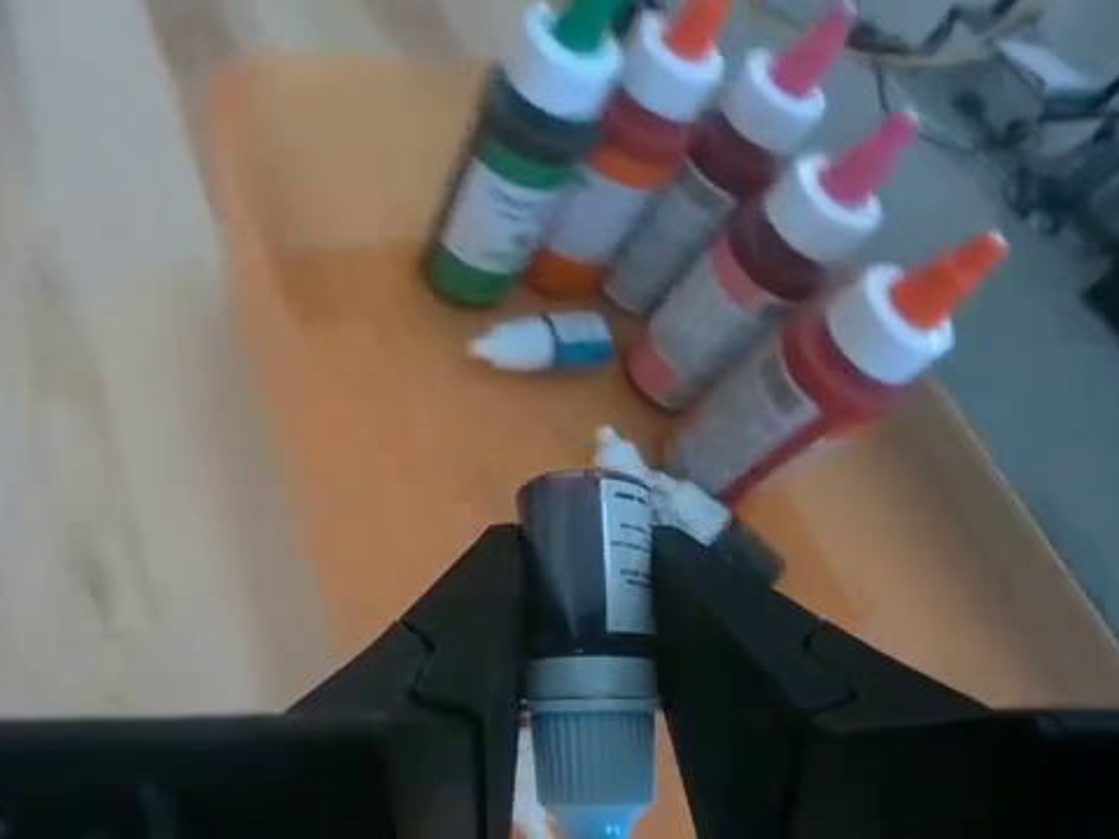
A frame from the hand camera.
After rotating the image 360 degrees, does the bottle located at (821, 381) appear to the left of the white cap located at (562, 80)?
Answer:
no
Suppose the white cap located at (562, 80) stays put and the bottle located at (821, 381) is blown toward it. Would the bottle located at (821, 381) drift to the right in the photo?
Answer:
no
